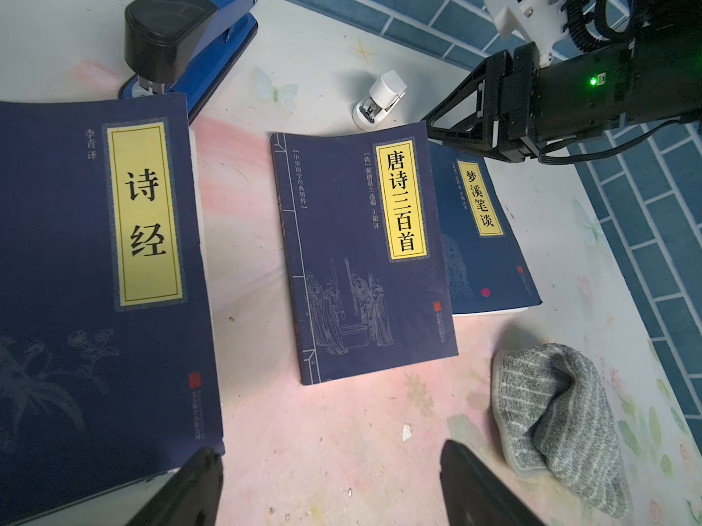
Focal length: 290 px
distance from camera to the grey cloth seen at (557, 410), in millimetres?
Roughly 268 mm.
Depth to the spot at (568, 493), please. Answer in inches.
Roughly 11.4 in.
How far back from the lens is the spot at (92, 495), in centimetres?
Roughly 11.5 cm.
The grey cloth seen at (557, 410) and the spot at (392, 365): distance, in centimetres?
Roughly 17.1 cm.
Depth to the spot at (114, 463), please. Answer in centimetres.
Roughly 12.1 cm.
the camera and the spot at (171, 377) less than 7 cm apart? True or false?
False.
